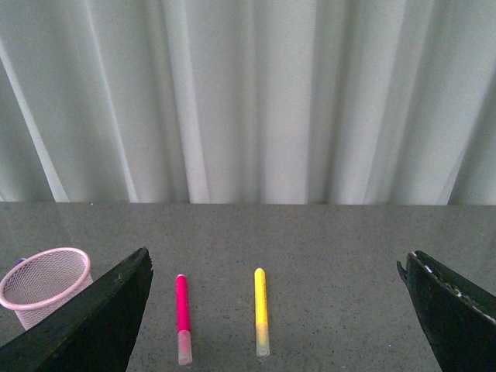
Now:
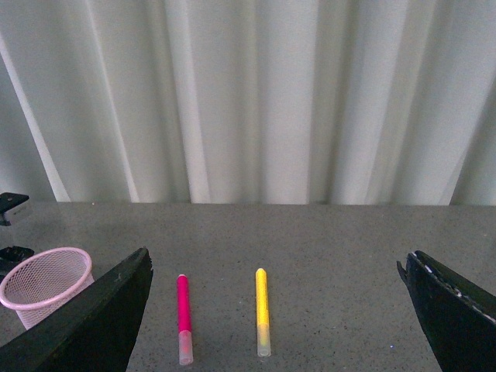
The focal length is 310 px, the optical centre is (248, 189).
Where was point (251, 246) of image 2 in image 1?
[250, 246]
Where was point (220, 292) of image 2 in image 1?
[219, 292]
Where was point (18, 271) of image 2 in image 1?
[17, 271]
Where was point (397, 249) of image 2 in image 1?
[396, 248]
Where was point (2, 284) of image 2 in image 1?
[1, 284]
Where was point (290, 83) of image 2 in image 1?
[288, 83]
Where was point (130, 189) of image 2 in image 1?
[129, 189]
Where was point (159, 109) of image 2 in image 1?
[157, 109]
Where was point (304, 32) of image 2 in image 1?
[302, 32]
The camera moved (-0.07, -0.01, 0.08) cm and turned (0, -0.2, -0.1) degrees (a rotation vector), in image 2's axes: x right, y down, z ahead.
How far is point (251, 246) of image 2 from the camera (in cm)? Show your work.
Same point in image 1: (250, 246)
Lens distortion: small
With the camera's turn undone = (250, 246) rotated by (0, 0.2, 0.1) degrees = (251, 246)
Parallax in x = 251 − 251 = 0 px, too small to triangulate
Depth by eye ≈ 53.7 cm
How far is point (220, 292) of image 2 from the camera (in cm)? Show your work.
Same point in image 1: (219, 292)
Lens distortion: small
With the camera's turn undone = (219, 292) rotated by (0, 0.2, 0.1) degrees = (220, 292)
Parallax in x = 220 − 220 = 0 px, too small to triangulate
Depth by eye ≈ 44.8 cm
